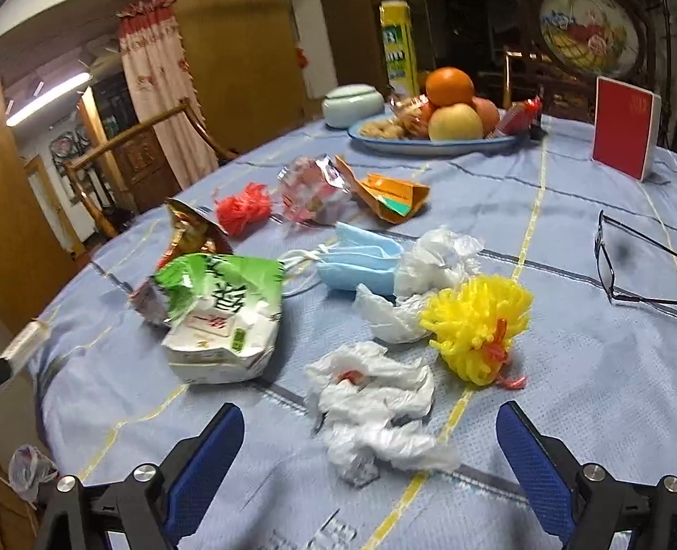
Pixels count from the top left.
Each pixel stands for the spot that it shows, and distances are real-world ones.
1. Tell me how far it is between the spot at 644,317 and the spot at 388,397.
0.181 m
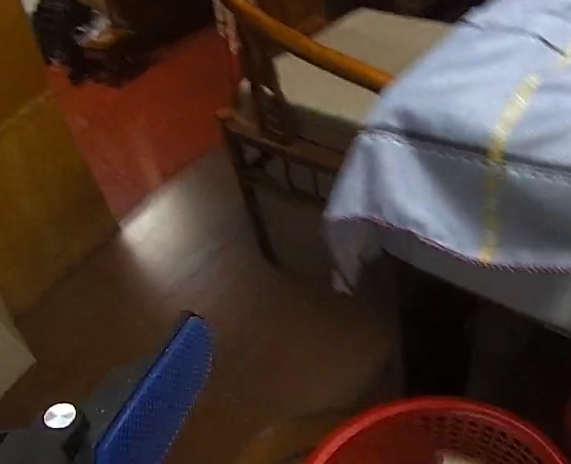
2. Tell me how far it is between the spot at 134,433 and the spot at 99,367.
1.186 m
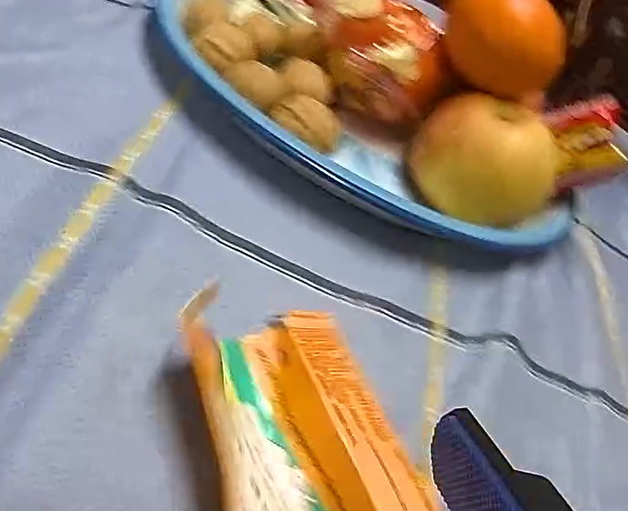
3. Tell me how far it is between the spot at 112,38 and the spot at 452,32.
0.190 m
